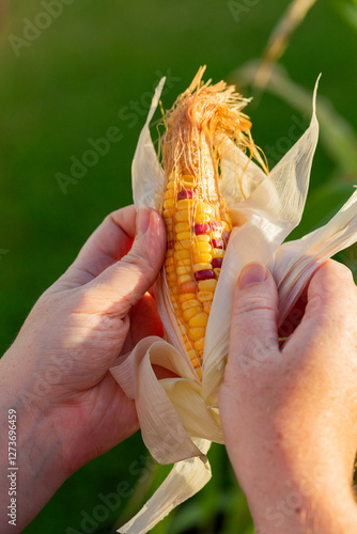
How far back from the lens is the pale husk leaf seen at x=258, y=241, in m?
0.41 metres
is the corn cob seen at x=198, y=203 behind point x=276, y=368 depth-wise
yes
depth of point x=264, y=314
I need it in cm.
38 centimetres
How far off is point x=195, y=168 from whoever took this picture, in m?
0.43 metres
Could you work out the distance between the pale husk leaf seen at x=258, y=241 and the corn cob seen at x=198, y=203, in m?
0.04 metres
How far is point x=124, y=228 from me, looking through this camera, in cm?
51 centimetres
